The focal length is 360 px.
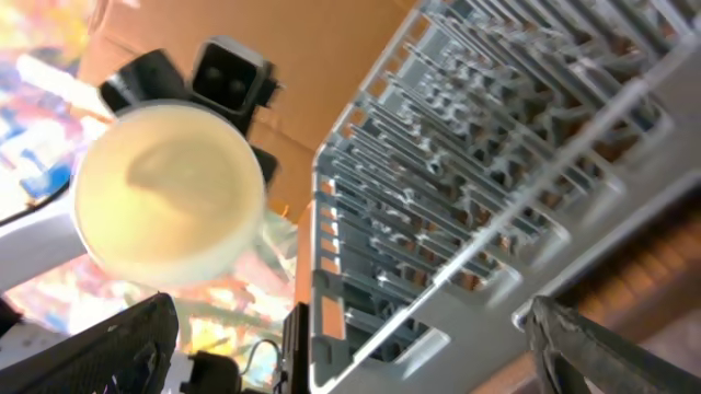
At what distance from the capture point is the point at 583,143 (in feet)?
0.608

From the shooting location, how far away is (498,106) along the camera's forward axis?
395 millimetres

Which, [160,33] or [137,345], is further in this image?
[160,33]

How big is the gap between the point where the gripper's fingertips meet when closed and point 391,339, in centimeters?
19.0

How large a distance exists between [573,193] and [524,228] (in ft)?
0.111

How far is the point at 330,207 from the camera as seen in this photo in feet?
1.863

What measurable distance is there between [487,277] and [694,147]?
0.430ft

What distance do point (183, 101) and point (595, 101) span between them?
13.44 inches

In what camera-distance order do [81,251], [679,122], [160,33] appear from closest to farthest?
[679,122], [81,251], [160,33]

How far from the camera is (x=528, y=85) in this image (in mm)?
371

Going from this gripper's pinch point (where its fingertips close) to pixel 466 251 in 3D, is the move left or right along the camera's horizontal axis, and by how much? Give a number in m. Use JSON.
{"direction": "right", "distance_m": 0.074}

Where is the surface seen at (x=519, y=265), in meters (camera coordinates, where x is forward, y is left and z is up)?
(0.227, -0.111, -0.045)

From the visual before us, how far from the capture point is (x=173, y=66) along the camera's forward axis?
32.0 centimetres

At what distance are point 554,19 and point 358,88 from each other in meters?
0.489

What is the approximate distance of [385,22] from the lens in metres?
0.735

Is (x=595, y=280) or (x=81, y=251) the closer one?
(x=595, y=280)

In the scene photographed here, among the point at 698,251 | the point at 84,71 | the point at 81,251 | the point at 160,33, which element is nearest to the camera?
the point at 698,251

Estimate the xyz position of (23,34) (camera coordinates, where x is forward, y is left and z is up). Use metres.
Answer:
(0.761, 0.698, 0.347)

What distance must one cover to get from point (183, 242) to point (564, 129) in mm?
316

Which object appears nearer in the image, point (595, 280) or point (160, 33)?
point (595, 280)

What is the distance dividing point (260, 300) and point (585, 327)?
1137 millimetres

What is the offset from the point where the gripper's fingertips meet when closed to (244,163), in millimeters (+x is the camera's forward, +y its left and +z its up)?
(116, 61, 54)

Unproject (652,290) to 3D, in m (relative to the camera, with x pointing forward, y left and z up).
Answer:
(0.213, -0.185, -0.058)

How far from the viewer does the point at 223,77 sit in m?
0.253

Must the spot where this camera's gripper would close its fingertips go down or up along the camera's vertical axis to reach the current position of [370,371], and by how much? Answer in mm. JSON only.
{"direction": "down", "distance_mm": 103}

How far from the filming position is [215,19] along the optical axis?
717mm

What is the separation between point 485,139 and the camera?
38.4cm
